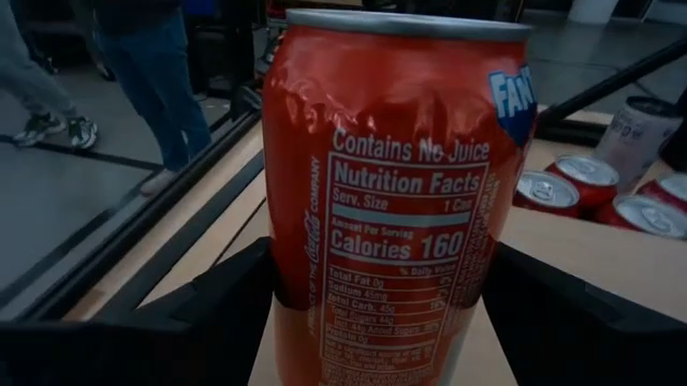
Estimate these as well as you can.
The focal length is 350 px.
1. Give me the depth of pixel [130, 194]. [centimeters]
Approx. 176.0 cm
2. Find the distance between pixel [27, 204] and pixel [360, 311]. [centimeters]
Approx. 220.4 cm
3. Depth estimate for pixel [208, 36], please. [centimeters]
Approx. 254.0 cm
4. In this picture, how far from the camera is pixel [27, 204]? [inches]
Approx. 65.2 in
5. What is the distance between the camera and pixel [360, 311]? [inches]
Approx. 3.0 in
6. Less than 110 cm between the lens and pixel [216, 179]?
Yes
